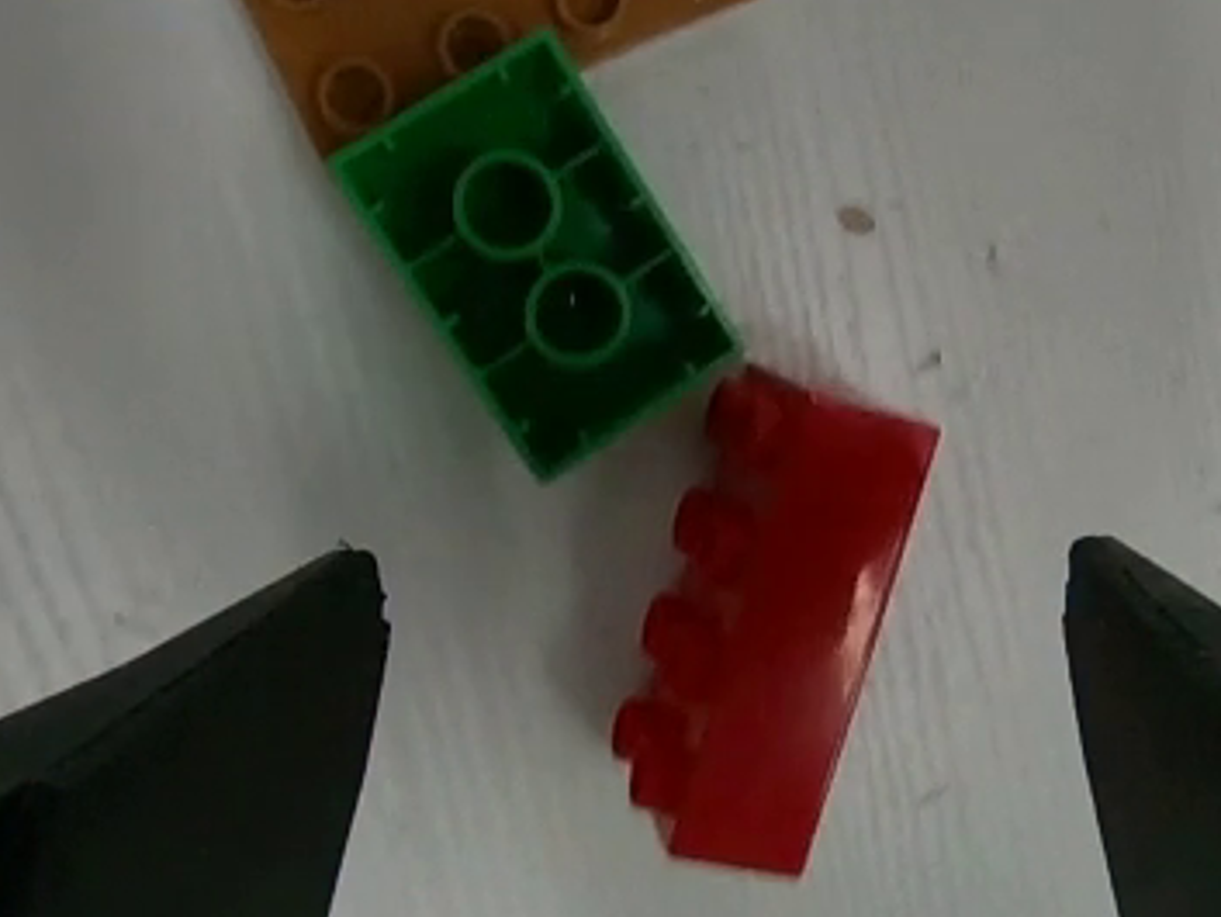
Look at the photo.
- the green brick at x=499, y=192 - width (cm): 3
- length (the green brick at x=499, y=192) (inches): 2
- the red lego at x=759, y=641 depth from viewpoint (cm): 18
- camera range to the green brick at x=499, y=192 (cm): 17
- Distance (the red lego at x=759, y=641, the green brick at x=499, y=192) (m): 0.07
